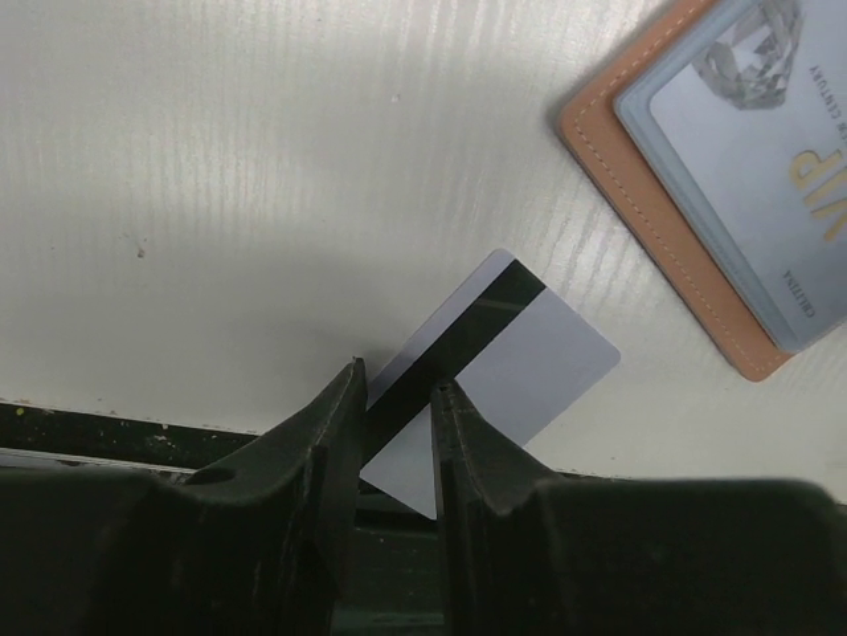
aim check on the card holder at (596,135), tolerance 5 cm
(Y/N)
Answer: N
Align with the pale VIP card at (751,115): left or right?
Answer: right
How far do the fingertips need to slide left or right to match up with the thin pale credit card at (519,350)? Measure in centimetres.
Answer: right by 3.3
